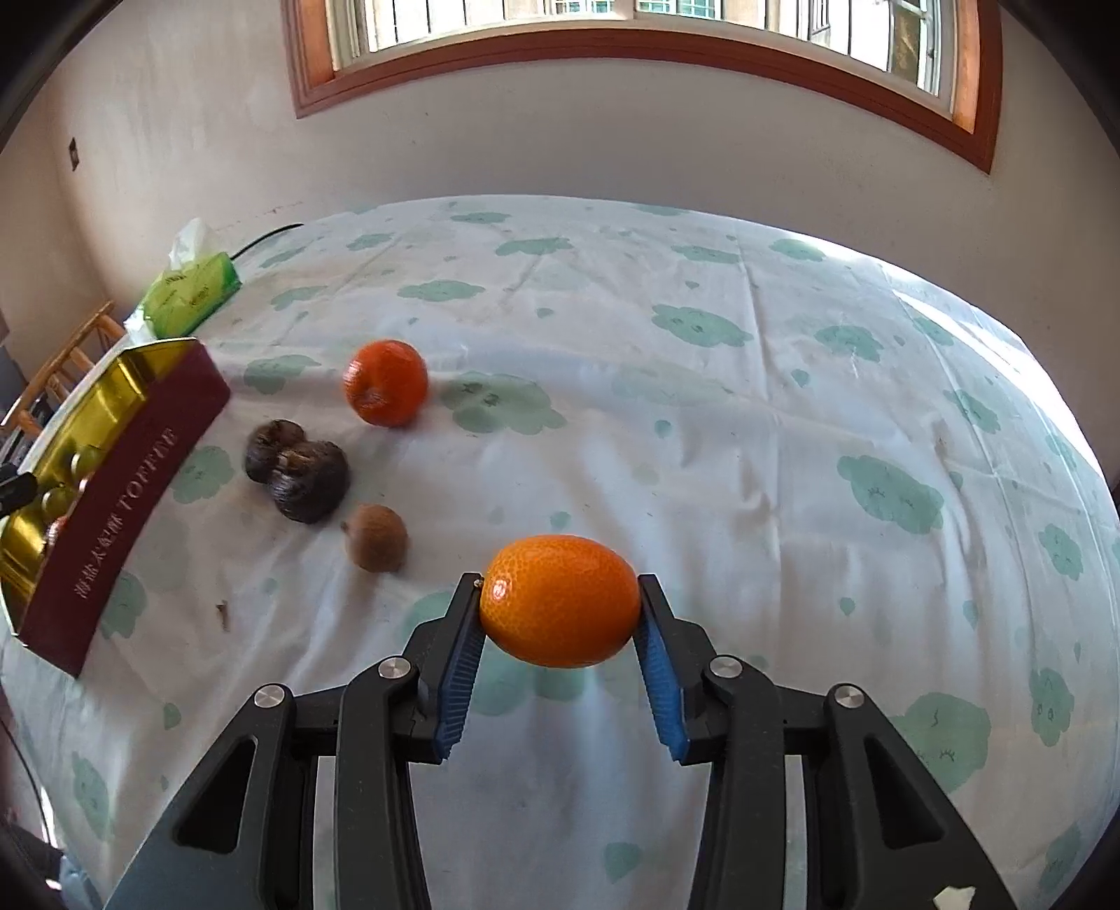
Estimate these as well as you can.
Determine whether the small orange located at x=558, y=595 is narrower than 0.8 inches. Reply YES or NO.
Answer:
NO.
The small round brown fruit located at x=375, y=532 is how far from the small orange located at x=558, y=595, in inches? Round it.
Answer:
3
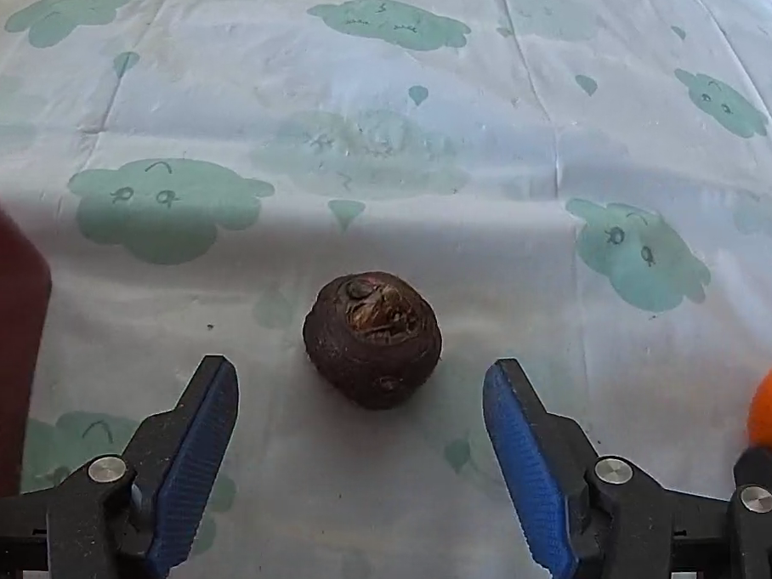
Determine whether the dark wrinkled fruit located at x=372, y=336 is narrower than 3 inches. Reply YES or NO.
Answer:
YES.
